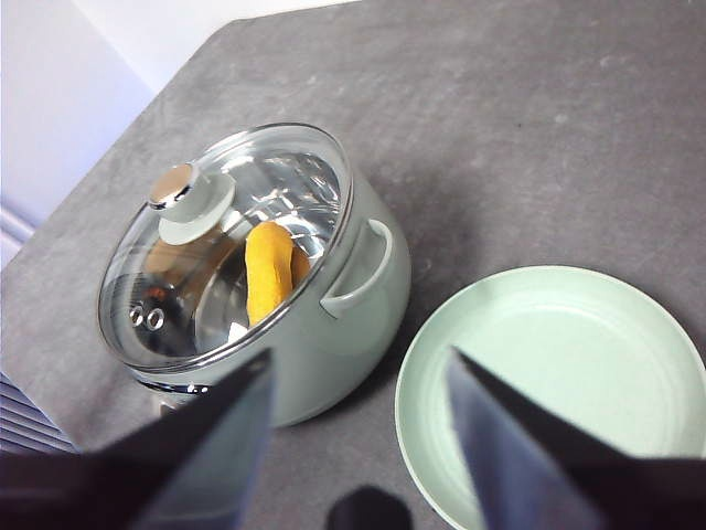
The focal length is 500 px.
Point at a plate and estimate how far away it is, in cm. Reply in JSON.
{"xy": [571, 336], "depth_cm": 36.3}
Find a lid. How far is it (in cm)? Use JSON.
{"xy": [172, 300], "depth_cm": 47.7}
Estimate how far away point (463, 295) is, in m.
0.401
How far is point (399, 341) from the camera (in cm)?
43.4
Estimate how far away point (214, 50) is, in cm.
103.8
